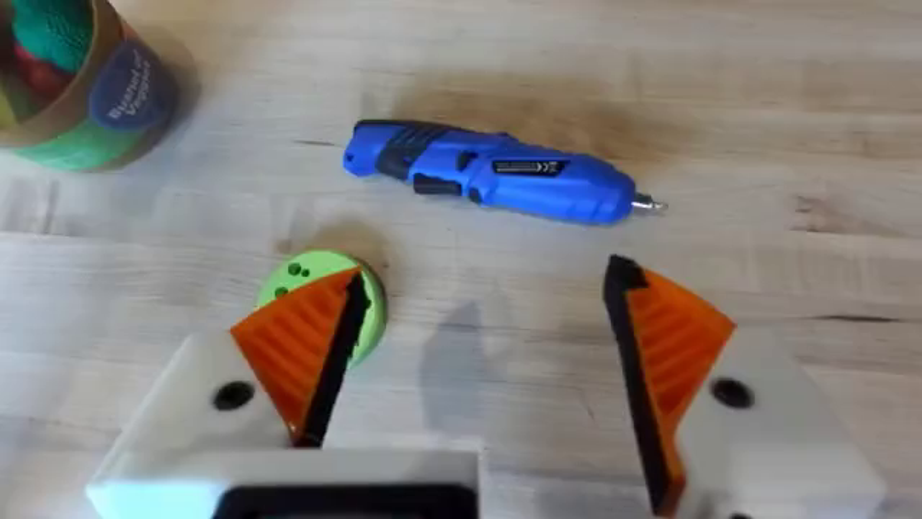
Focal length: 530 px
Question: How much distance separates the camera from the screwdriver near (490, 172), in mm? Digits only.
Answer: 363

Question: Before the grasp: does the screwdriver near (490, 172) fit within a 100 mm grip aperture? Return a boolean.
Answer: true

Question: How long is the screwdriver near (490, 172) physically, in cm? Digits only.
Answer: 22.6

